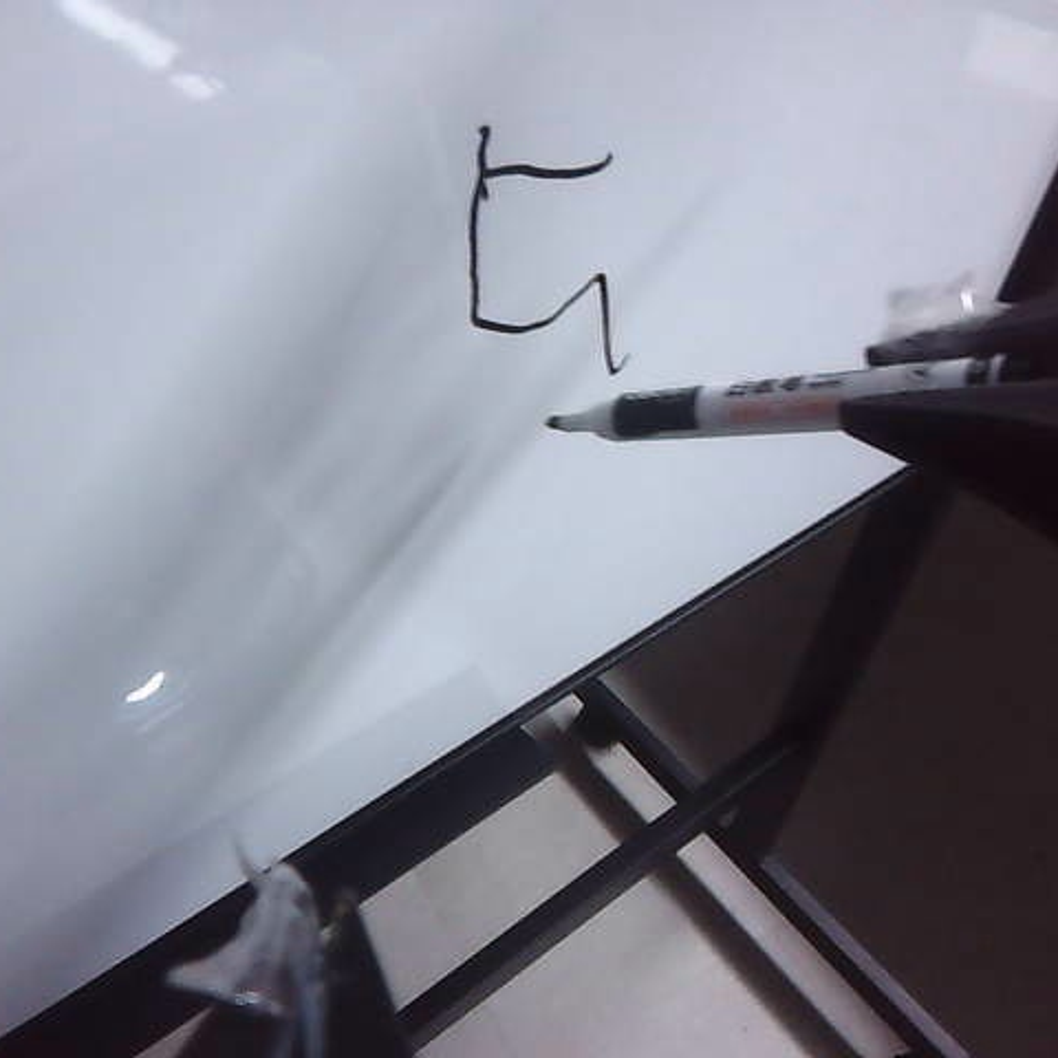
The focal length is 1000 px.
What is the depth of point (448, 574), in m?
0.39
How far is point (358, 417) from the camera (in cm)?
30.4
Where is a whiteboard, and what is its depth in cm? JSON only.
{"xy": [98, 384], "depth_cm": 24.4}
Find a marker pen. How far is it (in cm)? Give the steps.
Position in the image: (799, 402)
Edge pixels: (790, 378), (796, 430)
Apparent size = √((796 − 790)² + (430 − 378)²) = 52 px
Physical size ≈ 1.4 cm
Distance from the camera = focal length × physical size / apparent size = 1000 × 1.4 / 52 = 26.9 cm
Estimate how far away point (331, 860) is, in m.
0.46
